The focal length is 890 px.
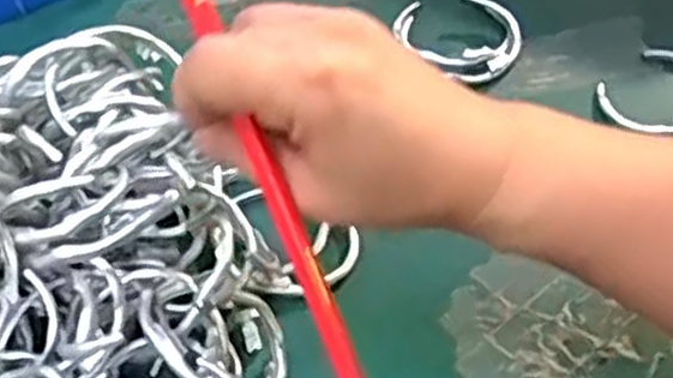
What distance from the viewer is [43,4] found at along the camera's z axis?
1.687ft

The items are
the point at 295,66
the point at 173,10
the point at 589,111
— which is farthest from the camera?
the point at 173,10

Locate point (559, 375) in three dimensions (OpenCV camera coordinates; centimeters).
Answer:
(9.1, 7.5, 36.3)

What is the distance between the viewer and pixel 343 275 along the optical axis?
39.3 centimetres

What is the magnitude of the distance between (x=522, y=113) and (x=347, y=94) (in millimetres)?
71

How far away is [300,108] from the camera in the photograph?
280mm

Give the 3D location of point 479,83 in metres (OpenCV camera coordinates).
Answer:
(0.075, -0.056, 0.468)

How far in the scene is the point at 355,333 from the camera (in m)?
0.38

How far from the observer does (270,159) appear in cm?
30.8

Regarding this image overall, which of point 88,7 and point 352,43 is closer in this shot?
point 352,43

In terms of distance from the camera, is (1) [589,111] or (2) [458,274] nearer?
(2) [458,274]

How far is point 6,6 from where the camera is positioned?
0.50m

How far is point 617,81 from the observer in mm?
470

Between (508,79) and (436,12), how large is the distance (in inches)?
2.42

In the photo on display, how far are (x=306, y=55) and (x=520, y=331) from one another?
0.538 feet

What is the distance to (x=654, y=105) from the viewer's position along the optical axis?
45.9 centimetres

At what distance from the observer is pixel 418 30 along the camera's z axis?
1.621 ft

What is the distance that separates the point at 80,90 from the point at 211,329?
0.405 ft

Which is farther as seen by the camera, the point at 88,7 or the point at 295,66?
the point at 88,7

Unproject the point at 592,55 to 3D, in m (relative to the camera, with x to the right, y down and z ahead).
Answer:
(0.139, -0.073, 0.482)

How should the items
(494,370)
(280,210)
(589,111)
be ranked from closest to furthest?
(280,210) → (494,370) → (589,111)

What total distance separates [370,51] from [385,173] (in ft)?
0.13
